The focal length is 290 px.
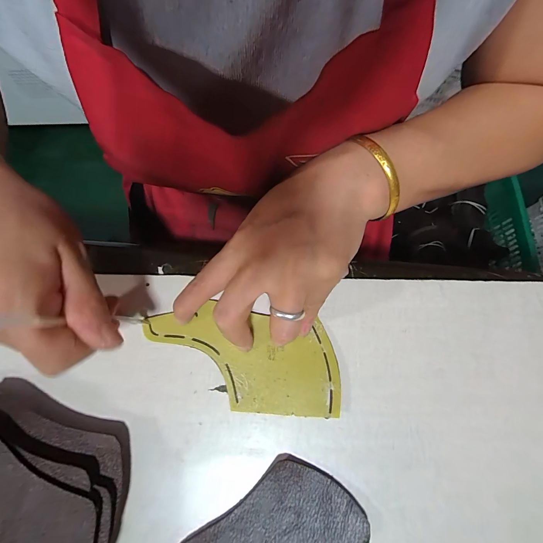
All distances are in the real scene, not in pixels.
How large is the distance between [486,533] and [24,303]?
30.9cm

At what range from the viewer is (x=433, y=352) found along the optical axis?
229 mm

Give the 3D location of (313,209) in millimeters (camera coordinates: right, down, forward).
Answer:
(26, -38, 180)

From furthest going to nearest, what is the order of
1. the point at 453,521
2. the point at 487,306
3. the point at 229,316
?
the point at 487,306
the point at 453,521
the point at 229,316

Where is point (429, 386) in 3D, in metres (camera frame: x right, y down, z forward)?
(0.119, 0.087, 0.223)

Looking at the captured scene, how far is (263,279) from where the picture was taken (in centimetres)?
17.7

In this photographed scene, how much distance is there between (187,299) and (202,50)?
0.480ft

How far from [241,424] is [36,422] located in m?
0.13

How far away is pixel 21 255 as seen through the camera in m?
0.14

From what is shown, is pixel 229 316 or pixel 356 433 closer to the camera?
pixel 229 316

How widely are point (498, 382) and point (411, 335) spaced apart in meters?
0.07

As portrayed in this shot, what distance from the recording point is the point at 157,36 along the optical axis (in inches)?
5.89

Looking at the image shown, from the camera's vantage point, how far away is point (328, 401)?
21.3 cm

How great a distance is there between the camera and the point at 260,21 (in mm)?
143

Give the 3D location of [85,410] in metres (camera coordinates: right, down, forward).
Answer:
(-0.132, 0.099, 0.210)

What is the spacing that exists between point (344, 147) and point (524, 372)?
0.22m

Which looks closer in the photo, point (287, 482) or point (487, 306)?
point (287, 482)

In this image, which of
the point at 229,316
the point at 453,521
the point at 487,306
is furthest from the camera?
the point at 487,306

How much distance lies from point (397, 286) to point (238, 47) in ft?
0.65

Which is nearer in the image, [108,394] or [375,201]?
[375,201]

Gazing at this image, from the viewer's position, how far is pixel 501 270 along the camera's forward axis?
2.738 ft

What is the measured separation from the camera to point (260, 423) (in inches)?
8.37

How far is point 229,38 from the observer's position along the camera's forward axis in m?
0.15
